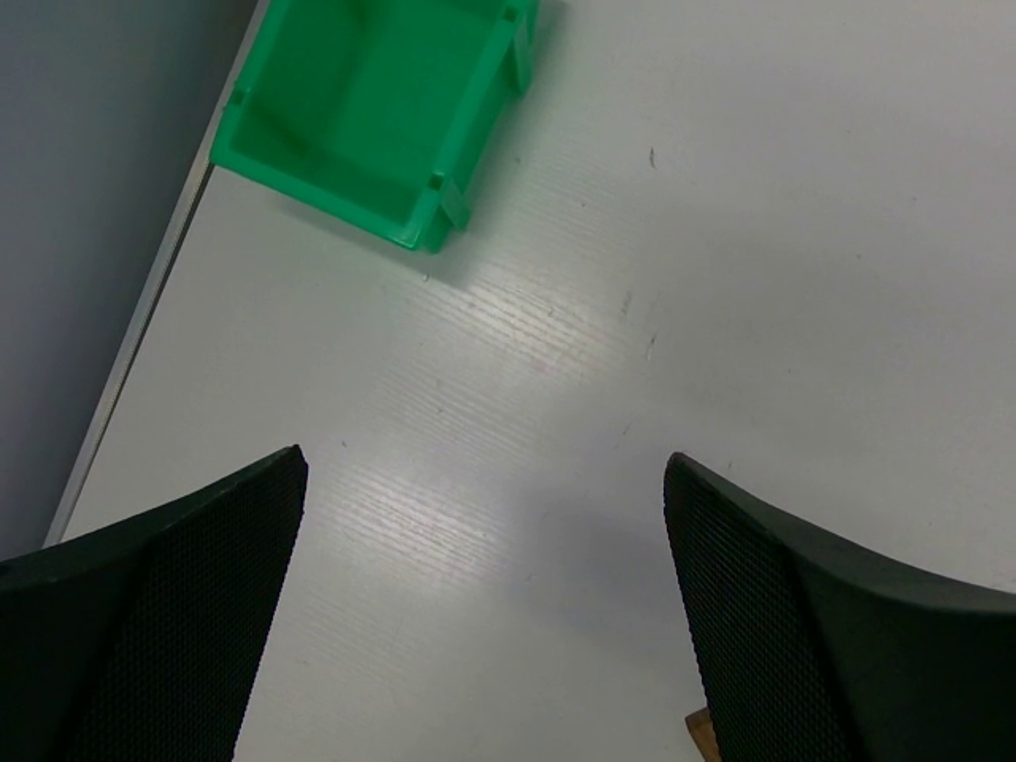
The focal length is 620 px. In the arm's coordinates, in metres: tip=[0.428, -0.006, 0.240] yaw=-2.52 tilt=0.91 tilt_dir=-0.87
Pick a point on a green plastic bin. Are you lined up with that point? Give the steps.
Green plastic bin: pixel (365, 103)
Spot straight below the gripper: (534, 425)
Offset right in the picture ~ -0.107 m
Offset up in the picture ~ 0.198 m
Picture right, in the arm's axes = (cos(yaw), sin(yaw)) = (cos(-2.52), sin(-2.52)) = (-0.813, -0.582)
Picture up, in the arm's axes = (-sin(yaw), cos(yaw)) = (0.582, -0.813)
Move = offset right * picture right + offset up * picture up = -0.107 * (-0.813, -0.582) + 0.198 * (0.582, -0.813) = (0.202, -0.099) m
Goal = tip + move = (0.428, -0.006) + (0.202, -0.099) = (0.630, -0.105) m
Length of the move = sqrt(0.202**2 + (-0.099)**2) = 0.225 m
Lined up (within 0.02 m)? 0.225 >= 0.02, so no
